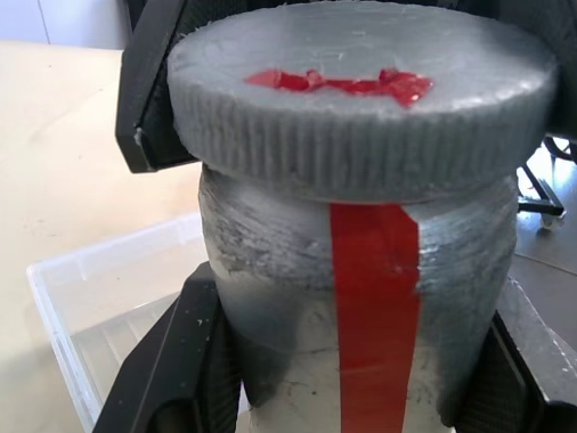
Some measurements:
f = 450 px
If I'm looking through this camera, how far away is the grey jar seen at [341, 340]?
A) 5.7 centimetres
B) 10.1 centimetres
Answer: A)
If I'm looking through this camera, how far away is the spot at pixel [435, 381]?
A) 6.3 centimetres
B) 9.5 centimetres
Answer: A)
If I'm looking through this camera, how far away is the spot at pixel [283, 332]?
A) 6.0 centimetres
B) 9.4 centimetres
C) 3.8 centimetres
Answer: A)
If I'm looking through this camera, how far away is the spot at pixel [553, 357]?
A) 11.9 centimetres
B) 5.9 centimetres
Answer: B)
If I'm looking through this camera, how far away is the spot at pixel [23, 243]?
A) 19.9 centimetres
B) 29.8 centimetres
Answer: B)
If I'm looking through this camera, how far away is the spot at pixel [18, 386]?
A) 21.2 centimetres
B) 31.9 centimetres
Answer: A)
